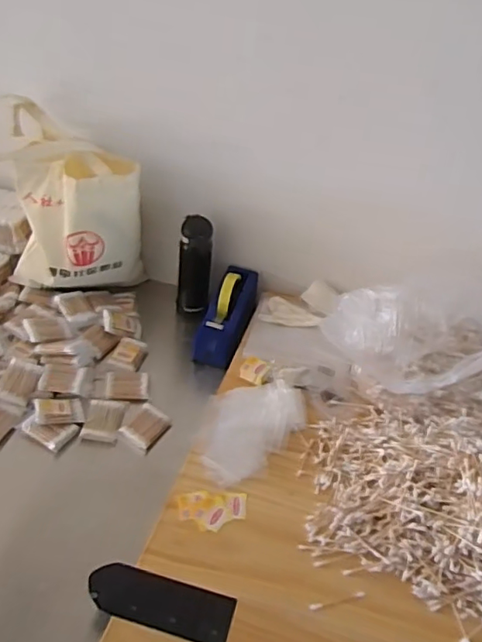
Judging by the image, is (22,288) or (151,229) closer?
(22,288)

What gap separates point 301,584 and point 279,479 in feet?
0.489

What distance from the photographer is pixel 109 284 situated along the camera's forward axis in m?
1.076

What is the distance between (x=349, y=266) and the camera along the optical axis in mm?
1069

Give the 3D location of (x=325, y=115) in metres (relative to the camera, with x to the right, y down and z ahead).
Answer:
(0.157, -0.383, 1.009)

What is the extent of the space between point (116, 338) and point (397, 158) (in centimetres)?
61.4

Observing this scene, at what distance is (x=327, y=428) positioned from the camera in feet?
2.804

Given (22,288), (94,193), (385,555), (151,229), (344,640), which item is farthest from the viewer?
(151,229)

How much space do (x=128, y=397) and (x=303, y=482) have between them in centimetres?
33.4

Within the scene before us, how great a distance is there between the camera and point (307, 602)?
65.9 cm

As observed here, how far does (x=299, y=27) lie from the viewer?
0.948 meters

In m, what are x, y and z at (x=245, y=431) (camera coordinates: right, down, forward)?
(0.006, 0.171, 0.831)

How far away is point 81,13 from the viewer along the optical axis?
1.041 m

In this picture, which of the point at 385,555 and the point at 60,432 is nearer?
the point at 385,555

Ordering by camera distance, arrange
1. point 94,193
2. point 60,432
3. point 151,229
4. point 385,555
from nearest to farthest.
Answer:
point 385,555 < point 60,432 < point 94,193 < point 151,229

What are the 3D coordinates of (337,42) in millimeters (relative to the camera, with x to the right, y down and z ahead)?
(168, -484, 942)

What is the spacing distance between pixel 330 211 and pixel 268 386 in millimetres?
382

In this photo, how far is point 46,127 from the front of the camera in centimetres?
101.3

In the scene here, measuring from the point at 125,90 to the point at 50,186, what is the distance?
29.0 cm

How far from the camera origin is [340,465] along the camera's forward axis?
2.627 feet

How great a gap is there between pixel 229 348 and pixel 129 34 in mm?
640

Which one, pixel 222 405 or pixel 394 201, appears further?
pixel 394 201

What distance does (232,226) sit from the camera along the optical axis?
3.618 ft
